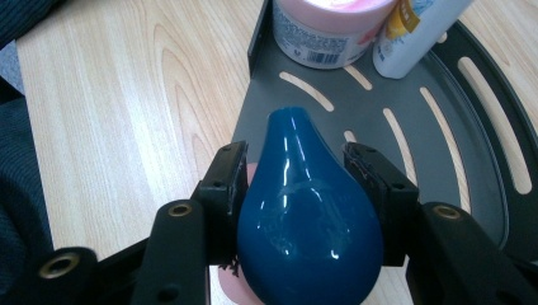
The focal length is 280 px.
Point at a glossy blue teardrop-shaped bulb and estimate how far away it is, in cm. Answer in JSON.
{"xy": [311, 239], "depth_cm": 6.8}
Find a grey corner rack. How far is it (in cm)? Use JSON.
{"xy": [503, 207], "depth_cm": 21.2}
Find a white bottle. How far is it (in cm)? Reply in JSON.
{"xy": [420, 19], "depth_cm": 17.6}
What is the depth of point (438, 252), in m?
0.058
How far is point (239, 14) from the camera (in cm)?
25.9
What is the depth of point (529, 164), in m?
0.192
